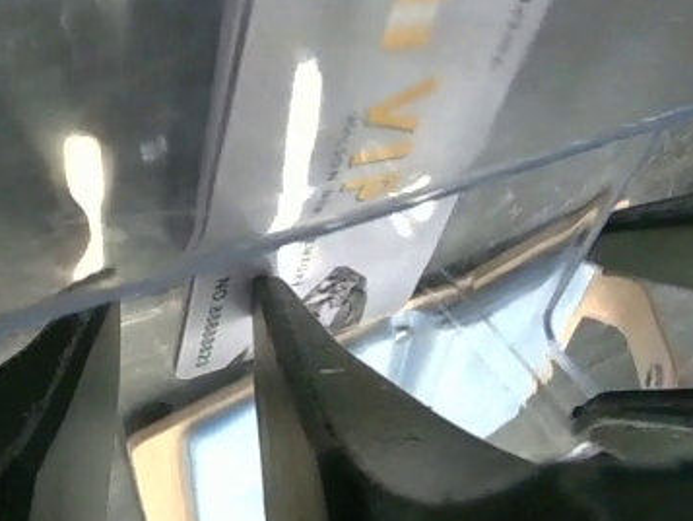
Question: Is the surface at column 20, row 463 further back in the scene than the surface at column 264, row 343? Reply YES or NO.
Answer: NO

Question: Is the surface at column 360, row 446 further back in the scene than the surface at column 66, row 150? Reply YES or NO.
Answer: NO

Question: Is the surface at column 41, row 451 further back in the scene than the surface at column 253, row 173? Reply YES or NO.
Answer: NO

